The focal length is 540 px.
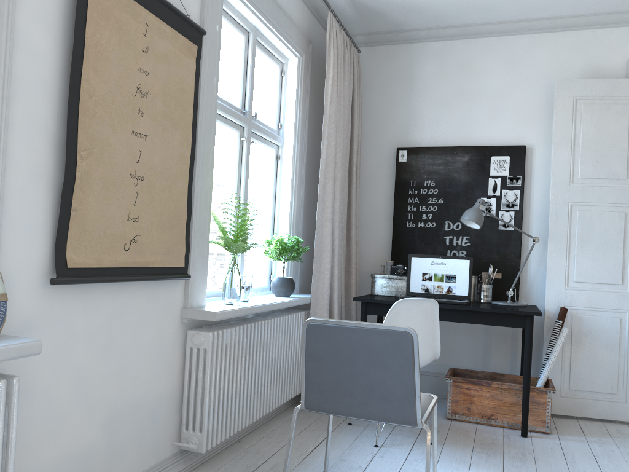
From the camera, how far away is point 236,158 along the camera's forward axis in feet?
10.3

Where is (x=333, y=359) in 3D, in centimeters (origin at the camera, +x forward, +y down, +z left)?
(199, 41, -7)

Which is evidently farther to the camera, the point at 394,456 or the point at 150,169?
the point at 394,456

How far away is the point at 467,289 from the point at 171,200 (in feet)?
7.41

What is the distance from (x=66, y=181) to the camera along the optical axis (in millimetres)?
1753

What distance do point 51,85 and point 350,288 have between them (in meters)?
2.73

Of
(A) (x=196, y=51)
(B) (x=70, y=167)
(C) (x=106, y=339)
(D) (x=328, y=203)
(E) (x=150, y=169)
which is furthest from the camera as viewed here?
(D) (x=328, y=203)

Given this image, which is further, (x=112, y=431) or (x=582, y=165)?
(x=582, y=165)

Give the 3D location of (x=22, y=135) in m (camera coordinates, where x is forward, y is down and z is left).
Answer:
(1.63, -0.33, 0.88)

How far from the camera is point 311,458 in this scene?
275 cm

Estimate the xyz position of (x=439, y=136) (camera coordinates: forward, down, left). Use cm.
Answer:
(423, -85, -97)

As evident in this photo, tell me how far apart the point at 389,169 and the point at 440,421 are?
1952mm

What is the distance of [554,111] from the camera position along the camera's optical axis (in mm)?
3800

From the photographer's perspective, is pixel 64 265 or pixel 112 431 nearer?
pixel 64 265

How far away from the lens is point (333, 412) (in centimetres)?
203

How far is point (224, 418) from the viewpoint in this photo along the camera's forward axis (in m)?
2.61

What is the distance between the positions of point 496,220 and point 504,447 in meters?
1.65

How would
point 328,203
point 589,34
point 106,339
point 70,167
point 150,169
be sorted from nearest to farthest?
point 70,167
point 106,339
point 150,169
point 328,203
point 589,34

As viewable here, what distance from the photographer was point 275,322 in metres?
3.15

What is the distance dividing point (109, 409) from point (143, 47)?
1377mm

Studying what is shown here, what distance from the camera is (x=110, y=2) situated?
1892mm

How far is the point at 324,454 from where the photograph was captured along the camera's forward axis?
9.25 feet

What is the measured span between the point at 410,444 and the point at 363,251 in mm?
1726
